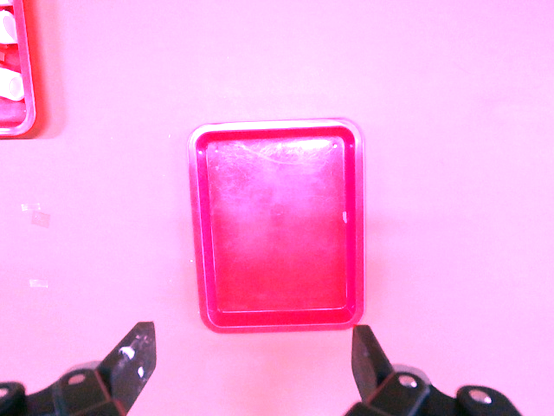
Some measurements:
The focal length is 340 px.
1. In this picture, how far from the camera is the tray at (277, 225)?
Somewhere near 54.5 cm.
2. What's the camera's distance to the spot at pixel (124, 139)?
The camera is 53.1 cm from the spot at pixel (124, 139).
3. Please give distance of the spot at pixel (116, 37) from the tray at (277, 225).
The distance is about 38.3 cm.
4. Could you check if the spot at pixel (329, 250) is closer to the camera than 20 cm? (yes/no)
no
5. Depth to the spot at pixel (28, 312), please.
Close to 57.5 cm.
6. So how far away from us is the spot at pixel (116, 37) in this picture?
That's 51.0 cm.
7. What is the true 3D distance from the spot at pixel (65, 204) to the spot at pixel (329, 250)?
It's about 44.1 cm.
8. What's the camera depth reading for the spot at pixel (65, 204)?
It's roughly 54.8 cm from the lens.
